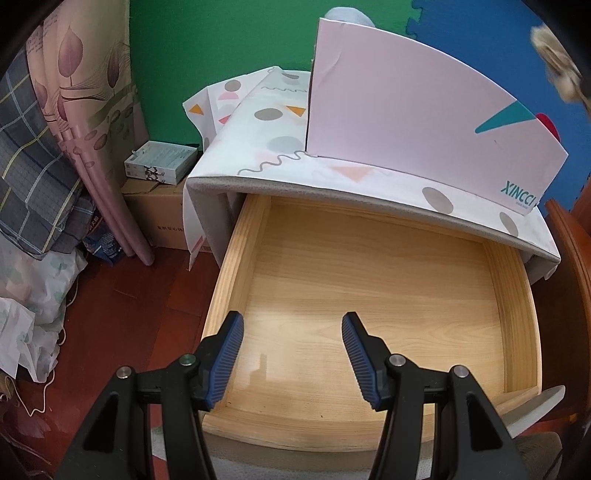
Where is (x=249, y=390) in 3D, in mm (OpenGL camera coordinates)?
(-43, -137, -196)

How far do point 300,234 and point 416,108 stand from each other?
0.694ft

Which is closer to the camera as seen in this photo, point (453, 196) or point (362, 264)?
point (453, 196)

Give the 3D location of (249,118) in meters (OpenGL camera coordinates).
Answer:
(-0.046, 0.145, -0.209)

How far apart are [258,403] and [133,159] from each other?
0.605m

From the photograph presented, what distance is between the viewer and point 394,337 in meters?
0.233

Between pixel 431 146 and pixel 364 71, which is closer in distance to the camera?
pixel 364 71

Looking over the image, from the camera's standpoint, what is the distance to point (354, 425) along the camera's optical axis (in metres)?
0.168

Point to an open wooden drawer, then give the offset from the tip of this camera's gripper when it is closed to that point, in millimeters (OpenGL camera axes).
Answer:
(369, 307), offset (92, -27, -122)

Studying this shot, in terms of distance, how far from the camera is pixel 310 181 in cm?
15.5

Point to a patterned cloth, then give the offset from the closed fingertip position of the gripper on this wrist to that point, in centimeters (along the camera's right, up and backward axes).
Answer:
(266, 122), offset (-2.6, 17.0, -7.3)

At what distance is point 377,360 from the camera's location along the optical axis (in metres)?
0.075

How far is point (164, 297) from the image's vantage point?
0.551 metres

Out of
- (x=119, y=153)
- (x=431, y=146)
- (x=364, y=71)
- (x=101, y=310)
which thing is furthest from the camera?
(x=101, y=310)

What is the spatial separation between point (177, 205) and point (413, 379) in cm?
53.5

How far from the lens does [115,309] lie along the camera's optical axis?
51.4 centimetres

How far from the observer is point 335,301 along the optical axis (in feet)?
0.833

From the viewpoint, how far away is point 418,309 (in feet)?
0.825

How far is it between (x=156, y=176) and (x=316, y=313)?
50.2 cm
